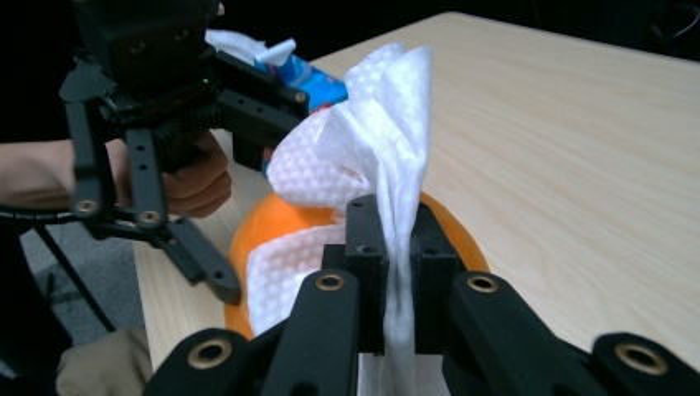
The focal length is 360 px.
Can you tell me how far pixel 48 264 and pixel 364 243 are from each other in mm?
1664

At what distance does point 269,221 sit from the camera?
125mm

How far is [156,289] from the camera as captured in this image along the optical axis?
27.4cm

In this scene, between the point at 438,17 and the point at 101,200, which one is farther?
the point at 438,17

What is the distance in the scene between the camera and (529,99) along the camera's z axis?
1.294 feet

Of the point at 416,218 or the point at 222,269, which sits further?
the point at 222,269

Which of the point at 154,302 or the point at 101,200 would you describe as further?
the point at 154,302

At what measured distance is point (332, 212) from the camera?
0.119 m

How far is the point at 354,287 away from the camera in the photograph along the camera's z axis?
6.6 cm

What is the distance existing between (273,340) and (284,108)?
0.156 metres

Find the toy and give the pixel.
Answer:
[255, 230]

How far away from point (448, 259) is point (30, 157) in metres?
0.275

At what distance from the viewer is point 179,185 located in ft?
0.657

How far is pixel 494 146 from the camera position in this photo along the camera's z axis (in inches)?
13.49

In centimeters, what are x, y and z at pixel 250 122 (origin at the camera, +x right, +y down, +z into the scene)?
(-5.1, -3.8, 18.3)

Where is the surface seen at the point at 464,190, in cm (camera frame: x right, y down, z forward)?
(9.7, -0.6, 30.3)

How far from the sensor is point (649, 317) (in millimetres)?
202

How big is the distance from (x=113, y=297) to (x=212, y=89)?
3.968 ft
